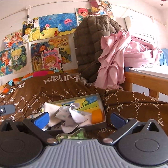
(1) If I'm looking through this camera, how far away is the surface at (103, 19), in mm?
Solution: 725
(2) Say the depth of the surface at (12, 21). Give it in mm.
Solution: 890
(3) Can you tell how far the orange roll at (96, 115) is from the camera, in mm?
Solution: 356
(4) Where along the depth axis is the surface at (138, 87), counting from the camera, in mm?
Solution: 424
(5) Tell me the distance between the camera and the surface at (96, 85). Give it in mm.
Solution: 607
(6) farther from camera: the surface at (67, 66) than the surface at (161, 93)? Reply YES or NO.
Solution: YES
(7) Could you estimate how far the surface at (65, 16) is from the camera, in mm?
Solution: 1077
(8) The orange roll at (96, 115) from the surface at (67, 66), distance, in mm?
Solution: 962
